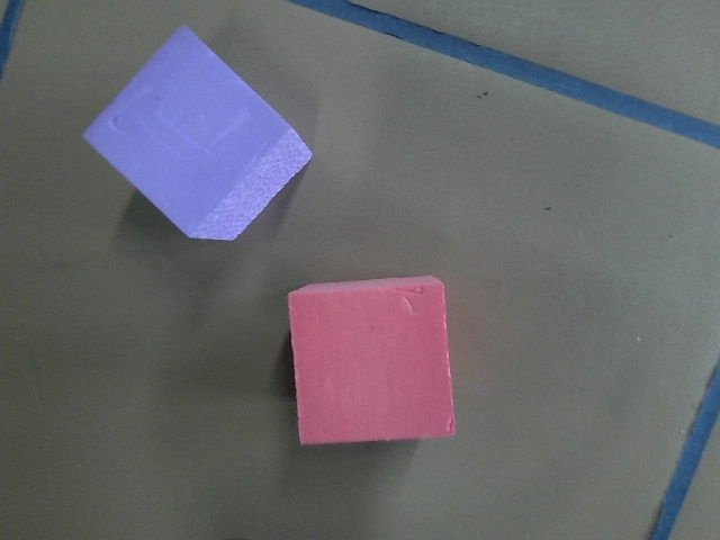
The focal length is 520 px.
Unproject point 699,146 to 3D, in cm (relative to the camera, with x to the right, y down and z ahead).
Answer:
(16.4, -5.9, 25.3)

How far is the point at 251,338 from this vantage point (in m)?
0.267

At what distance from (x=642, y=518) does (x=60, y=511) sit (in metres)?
0.302

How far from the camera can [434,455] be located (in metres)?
0.264

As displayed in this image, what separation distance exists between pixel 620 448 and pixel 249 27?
28.1 cm

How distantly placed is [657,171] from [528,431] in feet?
0.470

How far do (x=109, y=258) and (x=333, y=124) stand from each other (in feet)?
0.441

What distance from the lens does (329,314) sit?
8.01 inches

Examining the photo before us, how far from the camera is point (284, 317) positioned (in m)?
0.266

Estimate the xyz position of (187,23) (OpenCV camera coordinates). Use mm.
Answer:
(-88, -124, 263)

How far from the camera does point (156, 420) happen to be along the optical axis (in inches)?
10.67

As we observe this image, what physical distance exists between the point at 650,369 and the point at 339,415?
161 mm

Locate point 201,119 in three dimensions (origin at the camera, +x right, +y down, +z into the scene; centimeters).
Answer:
(-6.2, -5.8, 20.2)

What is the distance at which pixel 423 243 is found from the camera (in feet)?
0.855

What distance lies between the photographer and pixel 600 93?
0.254 m

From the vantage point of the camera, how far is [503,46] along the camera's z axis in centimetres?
25.6

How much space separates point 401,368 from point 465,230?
0.089 metres

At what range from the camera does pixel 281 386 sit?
10.51 inches
